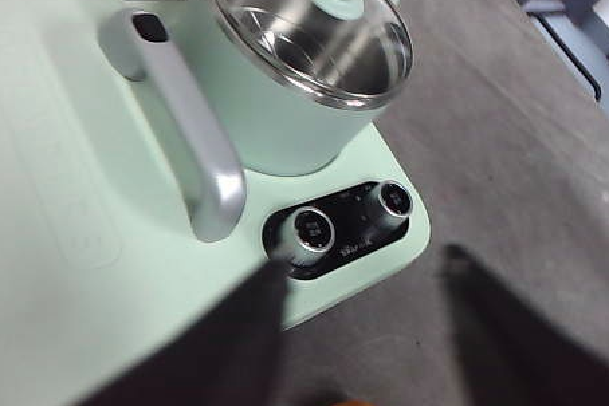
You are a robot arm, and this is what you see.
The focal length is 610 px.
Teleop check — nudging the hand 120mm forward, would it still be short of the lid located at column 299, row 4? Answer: yep
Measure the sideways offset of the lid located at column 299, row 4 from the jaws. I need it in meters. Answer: It comes to 0.046m left.
